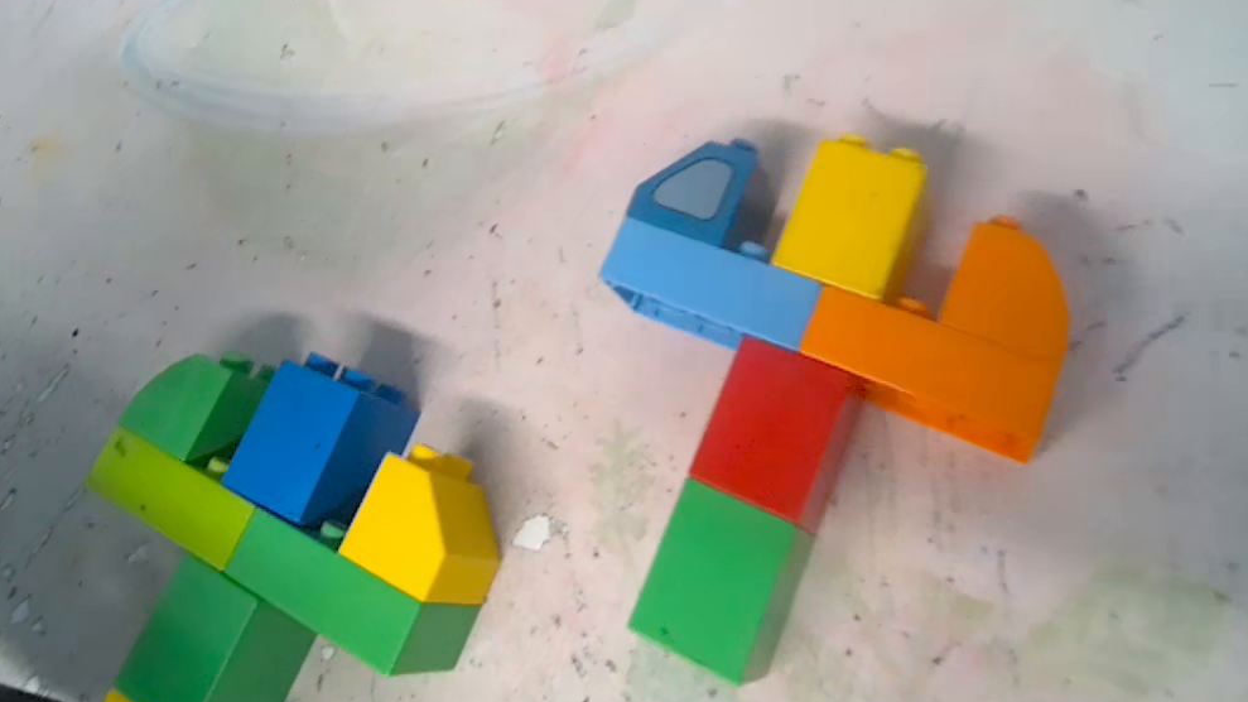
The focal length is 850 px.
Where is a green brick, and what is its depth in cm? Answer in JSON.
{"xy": [728, 562], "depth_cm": 21.8}
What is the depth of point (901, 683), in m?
0.228
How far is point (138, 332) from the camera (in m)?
0.334
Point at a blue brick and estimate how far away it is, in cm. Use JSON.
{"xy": [333, 421], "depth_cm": 25.7}
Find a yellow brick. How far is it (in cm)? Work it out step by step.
Location: (854, 225)
Edges: (832, 283), (883, 151)
Span in pixels = sqrt((883 - 832)**2 + (283 - 151)**2) = 142 px
Physical span ~ 3.9 cm
Depth = focal length * physical span / span in pixels = 850 * 3.9 / 142 = 23.3 cm
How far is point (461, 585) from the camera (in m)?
0.249
